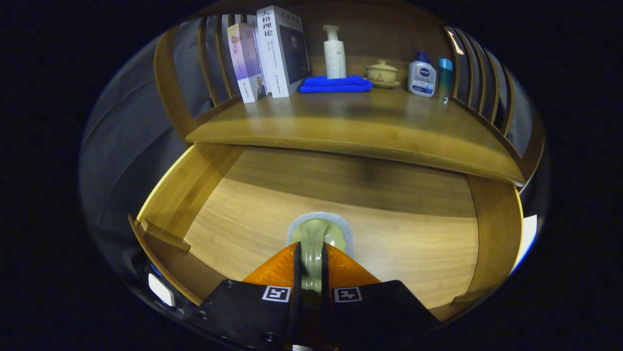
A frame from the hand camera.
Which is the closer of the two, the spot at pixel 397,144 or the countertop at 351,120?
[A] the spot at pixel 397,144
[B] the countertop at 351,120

[A] the spot at pixel 397,144

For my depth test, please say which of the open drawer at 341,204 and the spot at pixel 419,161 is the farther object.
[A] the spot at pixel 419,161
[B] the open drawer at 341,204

[B] the open drawer at 341,204

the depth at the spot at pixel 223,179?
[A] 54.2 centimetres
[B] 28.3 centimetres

[B] 28.3 centimetres

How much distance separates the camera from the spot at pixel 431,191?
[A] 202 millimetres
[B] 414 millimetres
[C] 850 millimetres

[A] 202 millimetres

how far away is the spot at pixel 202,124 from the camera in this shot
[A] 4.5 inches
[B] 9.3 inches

[B] 9.3 inches

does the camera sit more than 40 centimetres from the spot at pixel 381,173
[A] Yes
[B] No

[B] No

